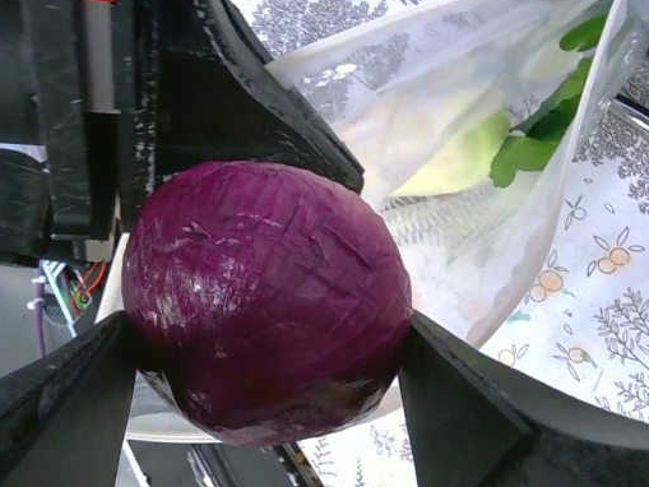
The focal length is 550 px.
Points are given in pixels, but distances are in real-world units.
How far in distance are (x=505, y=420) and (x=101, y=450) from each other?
0.262 ft

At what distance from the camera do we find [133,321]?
4.86 inches

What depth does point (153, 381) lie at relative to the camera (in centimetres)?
12.3

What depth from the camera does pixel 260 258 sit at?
110 mm

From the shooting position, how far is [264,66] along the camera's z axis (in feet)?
0.55

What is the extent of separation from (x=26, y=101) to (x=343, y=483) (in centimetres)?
31.6

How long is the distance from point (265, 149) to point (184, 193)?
5.8 centimetres

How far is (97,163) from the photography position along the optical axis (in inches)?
5.67

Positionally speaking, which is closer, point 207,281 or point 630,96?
point 207,281

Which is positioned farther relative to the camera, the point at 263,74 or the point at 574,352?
the point at 574,352

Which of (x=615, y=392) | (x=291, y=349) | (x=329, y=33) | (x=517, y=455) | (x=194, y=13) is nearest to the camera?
(x=517, y=455)

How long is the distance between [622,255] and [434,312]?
0.11 m

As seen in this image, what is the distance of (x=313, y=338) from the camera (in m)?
0.11

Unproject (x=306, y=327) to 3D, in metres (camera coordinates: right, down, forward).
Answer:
(-0.004, 0.017, 0.110)

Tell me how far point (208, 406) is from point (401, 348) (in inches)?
1.75

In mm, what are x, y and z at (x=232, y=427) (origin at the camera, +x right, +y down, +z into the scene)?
(-20, 39, 115)

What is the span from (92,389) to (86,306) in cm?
45.1

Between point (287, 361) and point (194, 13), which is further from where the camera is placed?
point (194, 13)

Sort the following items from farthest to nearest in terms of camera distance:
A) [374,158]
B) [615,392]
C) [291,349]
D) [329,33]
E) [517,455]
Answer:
[329,33] > [615,392] > [374,158] > [291,349] > [517,455]

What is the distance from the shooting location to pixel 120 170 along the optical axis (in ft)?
0.50

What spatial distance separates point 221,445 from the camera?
41.2 centimetres

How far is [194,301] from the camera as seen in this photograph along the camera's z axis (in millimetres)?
110

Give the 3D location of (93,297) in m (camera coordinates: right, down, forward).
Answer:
(-0.223, 0.052, 0.510)
